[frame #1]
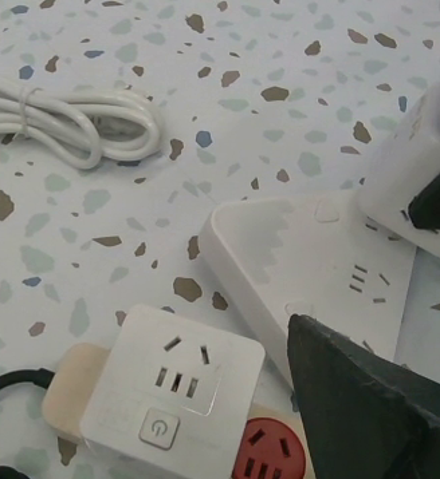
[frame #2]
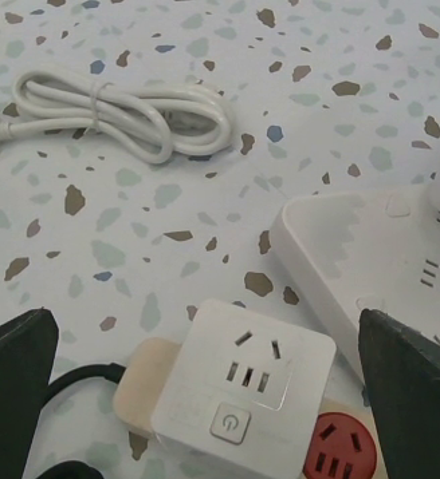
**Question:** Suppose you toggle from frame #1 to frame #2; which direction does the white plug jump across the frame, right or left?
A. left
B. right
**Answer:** B

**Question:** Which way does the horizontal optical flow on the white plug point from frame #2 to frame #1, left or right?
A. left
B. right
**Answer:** A

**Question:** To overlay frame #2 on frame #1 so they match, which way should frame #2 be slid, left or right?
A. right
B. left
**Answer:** B

